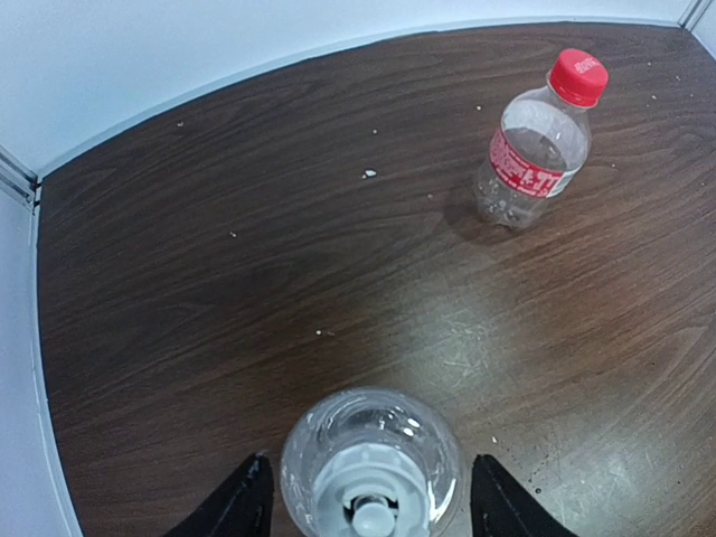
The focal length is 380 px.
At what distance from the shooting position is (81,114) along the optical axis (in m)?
0.319

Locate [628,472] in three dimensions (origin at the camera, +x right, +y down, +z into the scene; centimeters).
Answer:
(21.6, 16.0, 23.3)

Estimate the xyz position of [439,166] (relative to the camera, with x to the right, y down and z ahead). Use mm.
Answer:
(63, -100, 319)

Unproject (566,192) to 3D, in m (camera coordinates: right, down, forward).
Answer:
(0.185, -0.081, 0.312)

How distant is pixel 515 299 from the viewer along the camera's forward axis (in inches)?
11.06

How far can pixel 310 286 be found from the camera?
285mm

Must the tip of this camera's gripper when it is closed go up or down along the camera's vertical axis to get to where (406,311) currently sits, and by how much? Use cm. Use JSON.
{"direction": "up", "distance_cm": 2.9}

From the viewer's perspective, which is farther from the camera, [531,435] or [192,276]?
[192,276]

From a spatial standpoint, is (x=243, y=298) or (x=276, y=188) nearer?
(x=243, y=298)

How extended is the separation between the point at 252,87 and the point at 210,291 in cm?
22.5

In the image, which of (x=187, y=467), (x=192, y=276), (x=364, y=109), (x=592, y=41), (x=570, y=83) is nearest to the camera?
(x=570, y=83)

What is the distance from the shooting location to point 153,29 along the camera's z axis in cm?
27.9

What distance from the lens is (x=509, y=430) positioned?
0.820ft

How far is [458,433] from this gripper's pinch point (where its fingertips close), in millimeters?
180

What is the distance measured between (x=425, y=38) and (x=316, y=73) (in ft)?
0.459

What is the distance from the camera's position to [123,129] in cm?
34.5

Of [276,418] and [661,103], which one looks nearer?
[276,418]

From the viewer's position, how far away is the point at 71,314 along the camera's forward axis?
278 millimetres

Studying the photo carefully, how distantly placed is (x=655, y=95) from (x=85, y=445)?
0.755 meters

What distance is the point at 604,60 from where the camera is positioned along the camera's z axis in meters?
0.379

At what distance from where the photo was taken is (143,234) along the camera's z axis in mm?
302

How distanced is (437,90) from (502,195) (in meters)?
0.168

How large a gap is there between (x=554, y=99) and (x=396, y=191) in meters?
0.159

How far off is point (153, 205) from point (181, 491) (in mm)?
252

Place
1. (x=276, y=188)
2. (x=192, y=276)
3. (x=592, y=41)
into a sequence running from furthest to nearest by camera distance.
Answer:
(x=592, y=41)
(x=276, y=188)
(x=192, y=276)

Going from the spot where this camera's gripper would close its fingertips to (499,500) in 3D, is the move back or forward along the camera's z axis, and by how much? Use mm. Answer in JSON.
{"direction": "back", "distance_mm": 24}

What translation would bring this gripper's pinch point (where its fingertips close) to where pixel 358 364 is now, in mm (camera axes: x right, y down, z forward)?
(-8, 8, 174)
